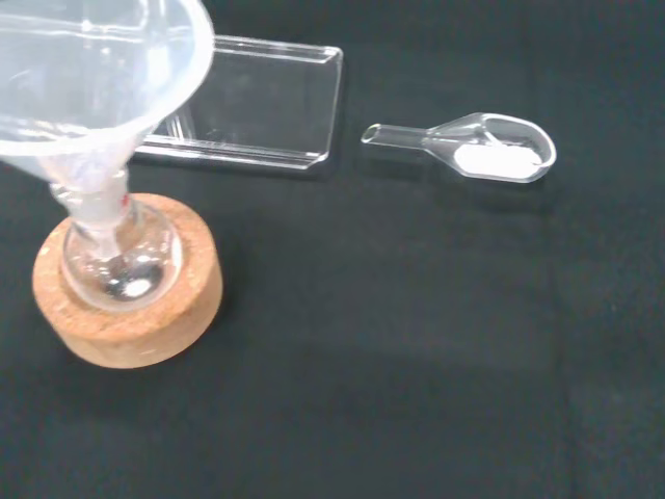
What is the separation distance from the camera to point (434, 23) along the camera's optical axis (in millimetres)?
442

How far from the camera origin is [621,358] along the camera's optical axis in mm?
307

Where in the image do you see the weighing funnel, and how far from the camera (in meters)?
[487, 148], 0.365 meters

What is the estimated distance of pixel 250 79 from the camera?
40.3 centimetres

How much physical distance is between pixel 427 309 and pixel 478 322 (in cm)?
2.6

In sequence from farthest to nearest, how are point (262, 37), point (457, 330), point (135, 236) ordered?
1. point (262, 37)
2. point (457, 330)
3. point (135, 236)

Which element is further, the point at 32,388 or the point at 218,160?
the point at 218,160

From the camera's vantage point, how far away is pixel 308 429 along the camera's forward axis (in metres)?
0.282

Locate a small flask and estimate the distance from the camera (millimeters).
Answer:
(114, 260), 263 millimeters

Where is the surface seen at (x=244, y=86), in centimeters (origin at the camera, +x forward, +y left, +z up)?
(40.0, 5.7, 10.3)

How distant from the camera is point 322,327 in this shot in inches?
12.22

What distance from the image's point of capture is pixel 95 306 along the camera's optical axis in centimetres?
27.0

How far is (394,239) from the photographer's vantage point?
341 millimetres

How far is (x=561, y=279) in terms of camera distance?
33.0 centimetres

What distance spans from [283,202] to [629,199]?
0.640 feet

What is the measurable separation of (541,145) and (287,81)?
0.161 m

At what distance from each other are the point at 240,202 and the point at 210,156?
0.038 metres

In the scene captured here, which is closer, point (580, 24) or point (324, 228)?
point (324, 228)

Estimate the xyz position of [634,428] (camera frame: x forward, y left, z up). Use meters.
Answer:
(0.288, -0.134, -0.080)
